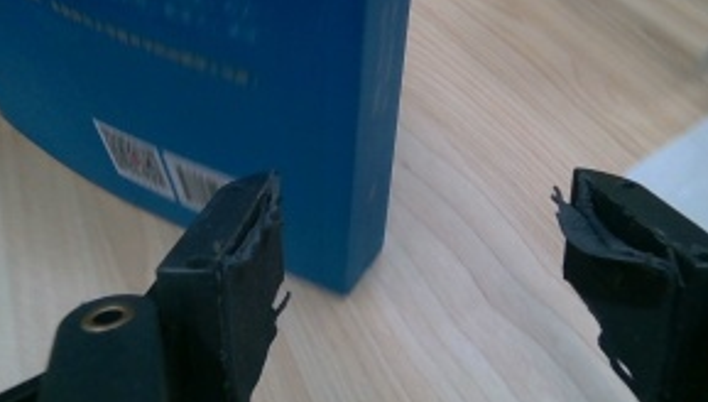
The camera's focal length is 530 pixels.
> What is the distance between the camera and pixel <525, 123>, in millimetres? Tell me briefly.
Relative to the camera, pixel <525, 123> sits at a depth of 246 millimetres.
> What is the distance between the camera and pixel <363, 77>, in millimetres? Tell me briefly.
Relative to the camera, pixel <363, 77> sits at a depth of 126 millimetres.
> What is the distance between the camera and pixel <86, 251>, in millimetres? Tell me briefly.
Relative to the camera, pixel <86, 251> sits at a depth of 200 millimetres.
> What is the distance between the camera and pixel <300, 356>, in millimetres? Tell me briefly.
Relative to the camera, pixel <300, 356> sits at a depth of 178 millimetres.
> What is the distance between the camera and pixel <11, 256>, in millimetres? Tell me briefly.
Relative to the camera, pixel <11, 256> sits at a depth of 198 millimetres.
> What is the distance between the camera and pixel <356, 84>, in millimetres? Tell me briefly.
Relative to the camera, pixel <356, 84> sits at a depth of 126 millimetres.
